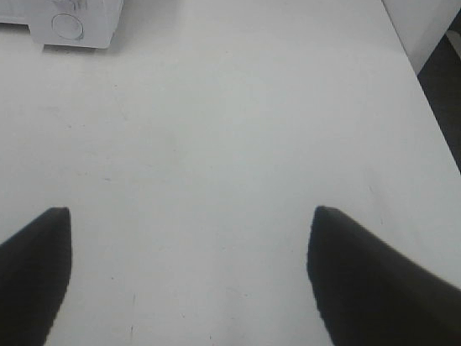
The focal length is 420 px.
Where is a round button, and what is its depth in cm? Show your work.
Location: (68, 27)
Edges: (52, 26), (82, 26)
Apparent size = 82 - 52 = 30 px
True size ≈ 3.6 cm
Distance from the camera = focal length × true size / apparent size = 420 × 3.6 / 30 = 50.4 cm
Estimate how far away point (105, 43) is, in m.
0.511
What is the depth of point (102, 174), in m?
0.421
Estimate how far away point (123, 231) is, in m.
0.384
